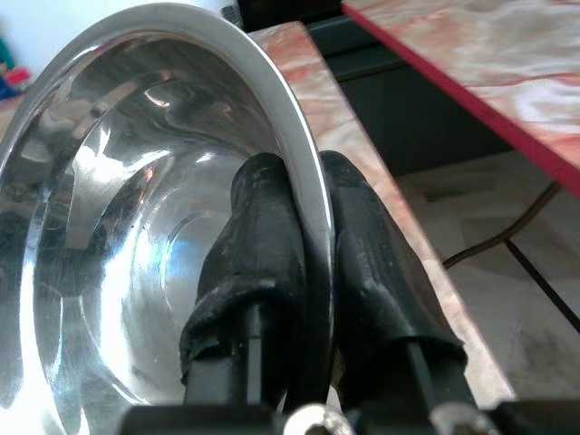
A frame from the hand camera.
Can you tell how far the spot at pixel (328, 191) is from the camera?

6.4 cm.

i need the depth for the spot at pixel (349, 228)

Roughly 6.1 cm.

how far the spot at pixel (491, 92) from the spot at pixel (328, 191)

Just about 28.8 cm.

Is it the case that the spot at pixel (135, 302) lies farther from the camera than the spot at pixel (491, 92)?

no

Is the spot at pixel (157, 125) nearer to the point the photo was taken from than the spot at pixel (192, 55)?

no

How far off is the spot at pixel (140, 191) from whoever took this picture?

I'd estimate 14.6 cm.

